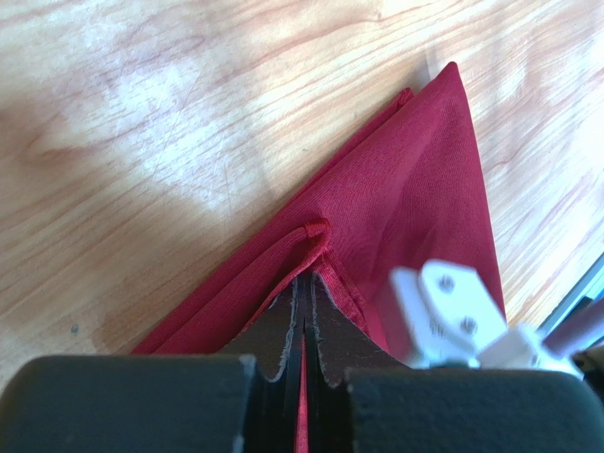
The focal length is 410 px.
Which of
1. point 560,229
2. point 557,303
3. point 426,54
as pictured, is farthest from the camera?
point 557,303

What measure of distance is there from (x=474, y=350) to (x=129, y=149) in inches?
4.71

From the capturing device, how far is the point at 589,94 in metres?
0.27

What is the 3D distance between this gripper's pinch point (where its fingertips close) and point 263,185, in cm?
4.0

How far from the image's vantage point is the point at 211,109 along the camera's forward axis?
110mm

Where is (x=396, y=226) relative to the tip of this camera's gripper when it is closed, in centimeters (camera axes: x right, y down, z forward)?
(4.0, -2.0, 2.7)

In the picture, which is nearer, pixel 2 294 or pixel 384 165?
pixel 2 294

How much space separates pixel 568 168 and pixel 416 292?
0.22m

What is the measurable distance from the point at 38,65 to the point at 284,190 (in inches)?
2.93

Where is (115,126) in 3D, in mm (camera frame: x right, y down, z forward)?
(-44, -24, 97)

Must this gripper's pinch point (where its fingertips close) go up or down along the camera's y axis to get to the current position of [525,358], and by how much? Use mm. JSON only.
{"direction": "down", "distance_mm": 23}

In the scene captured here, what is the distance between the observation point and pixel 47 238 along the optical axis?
3.82 inches

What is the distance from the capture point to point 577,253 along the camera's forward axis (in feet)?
1.31

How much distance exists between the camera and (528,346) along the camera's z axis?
0.446 ft

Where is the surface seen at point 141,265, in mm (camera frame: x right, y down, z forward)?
(-45, 11, 115)

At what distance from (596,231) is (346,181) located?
39.1cm

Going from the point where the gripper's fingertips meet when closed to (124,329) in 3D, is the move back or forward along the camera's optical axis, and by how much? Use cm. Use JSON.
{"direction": "back", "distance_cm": 3.0}

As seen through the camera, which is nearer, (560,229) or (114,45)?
(114,45)

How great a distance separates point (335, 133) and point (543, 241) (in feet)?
0.85

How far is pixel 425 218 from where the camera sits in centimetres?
18.1

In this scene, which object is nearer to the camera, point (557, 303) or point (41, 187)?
point (41, 187)

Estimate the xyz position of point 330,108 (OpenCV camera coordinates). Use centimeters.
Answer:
(0.9, -3.9, 13.5)

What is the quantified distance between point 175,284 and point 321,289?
4.4 centimetres

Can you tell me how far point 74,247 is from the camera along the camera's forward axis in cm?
10.2

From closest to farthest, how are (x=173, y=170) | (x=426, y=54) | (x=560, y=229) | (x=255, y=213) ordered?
(x=173, y=170) < (x=255, y=213) < (x=426, y=54) < (x=560, y=229)

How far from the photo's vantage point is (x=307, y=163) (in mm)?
138

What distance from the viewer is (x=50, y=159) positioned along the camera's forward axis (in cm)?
9.1
